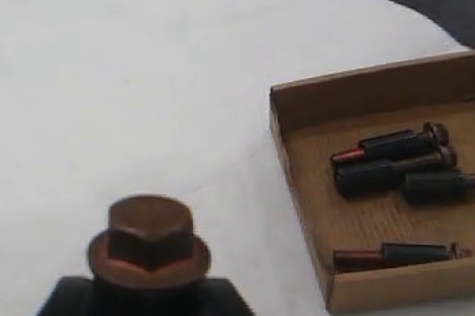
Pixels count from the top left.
> How much jaw opening does the copper hex-head bolt at <149, 249> require?
1. 1.2 inches 2. 0.7 inches
2
> The copper hex-head bolt at <149, 249> — depth?
1. 4.2 inches 2. 2.7 inches
1
> Say the depth of the box at <374, 101>.
1. 18.1 inches 2. 27.2 inches
1
